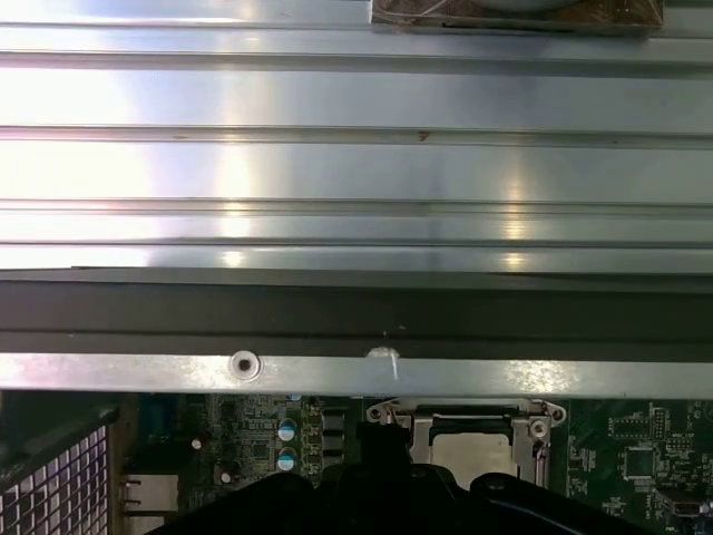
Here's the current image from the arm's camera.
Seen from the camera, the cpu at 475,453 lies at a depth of 22.1 centimetres.
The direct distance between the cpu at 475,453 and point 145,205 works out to 22.4 centimetres.
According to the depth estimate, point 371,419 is 22.6 centimetres from the camera.
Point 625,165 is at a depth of 25.6 centimetres.
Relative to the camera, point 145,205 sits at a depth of 25.0 centimetres.
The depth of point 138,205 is 25.0 centimetres.
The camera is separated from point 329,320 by 7.5 centimetres.
